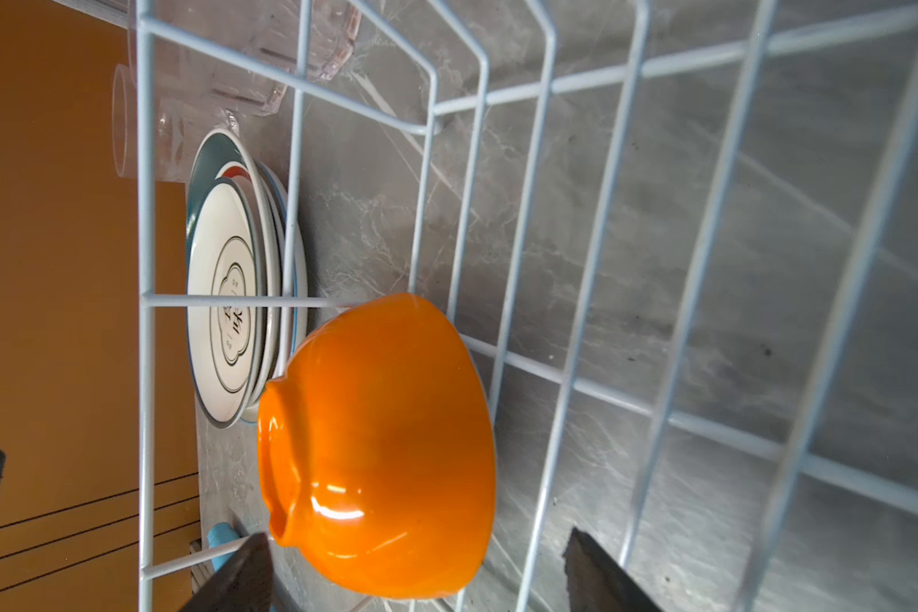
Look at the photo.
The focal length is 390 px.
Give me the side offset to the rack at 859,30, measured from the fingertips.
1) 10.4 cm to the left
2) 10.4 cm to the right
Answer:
2
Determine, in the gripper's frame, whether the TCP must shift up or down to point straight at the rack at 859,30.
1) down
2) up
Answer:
2
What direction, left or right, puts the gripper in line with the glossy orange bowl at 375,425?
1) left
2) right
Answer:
1
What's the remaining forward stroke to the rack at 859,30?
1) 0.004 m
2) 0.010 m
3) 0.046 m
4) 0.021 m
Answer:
3
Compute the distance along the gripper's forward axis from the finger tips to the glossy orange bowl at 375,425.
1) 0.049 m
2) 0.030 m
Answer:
2
